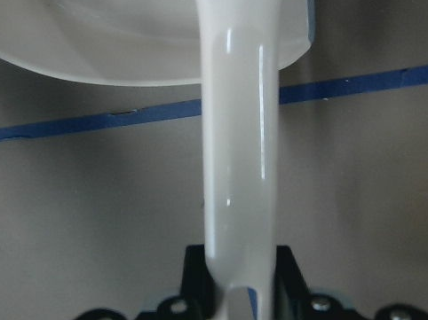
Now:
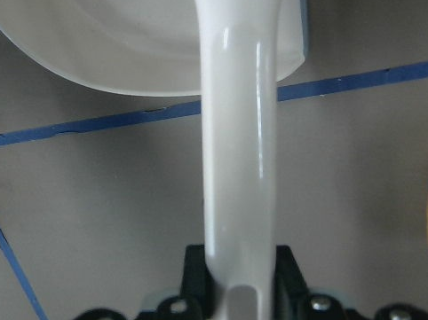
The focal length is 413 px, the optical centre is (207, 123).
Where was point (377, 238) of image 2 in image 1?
[382, 267]
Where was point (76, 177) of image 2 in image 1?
[28, 191]
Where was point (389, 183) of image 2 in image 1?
[399, 204]
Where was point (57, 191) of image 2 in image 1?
[5, 206]
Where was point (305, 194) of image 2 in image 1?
[301, 215]
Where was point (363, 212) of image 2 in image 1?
[368, 236]
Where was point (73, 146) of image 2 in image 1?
[23, 155]
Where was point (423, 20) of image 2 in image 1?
out of view
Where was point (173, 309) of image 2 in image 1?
on the gripper
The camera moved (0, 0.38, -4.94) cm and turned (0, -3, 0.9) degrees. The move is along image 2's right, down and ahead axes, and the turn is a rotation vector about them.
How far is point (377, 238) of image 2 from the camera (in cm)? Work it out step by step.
In image 1: (382, 267)
Lens distortion: small
Without the rotation = (382, 267) rotated by (0, 3, -0.9) degrees = (410, 267)
Parallax in x = 410 - 377 = 33 px
Pixels from centre = 410 - 207 = 203 px
Depth = (focal length * move right - pixels from centre * move ahead) / parallax = (413 * 0 - 203 * (-4.94)) / 33 = (0 - (-1002.82)) / 33 = 1002.82 / 33 = 30.4 cm
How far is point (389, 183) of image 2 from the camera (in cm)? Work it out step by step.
In image 1: (399, 204)
Lens distortion: small
Without the rotation = (399, 204) rotated by (0, 3, -0.9) degrees = (427, 203)
Parallax in x = 427 - 389 = 38 px
Pixels from centre = 427 - 207 = 220 px
Depth = (focal length * move right - pixels from centre * move ahead) / parallax = (413 * 0 - 220 * (-4.94)) / 38 = (0 - (-1086.8)) / 38 = 1086.8 / 38 = 28.6 cm
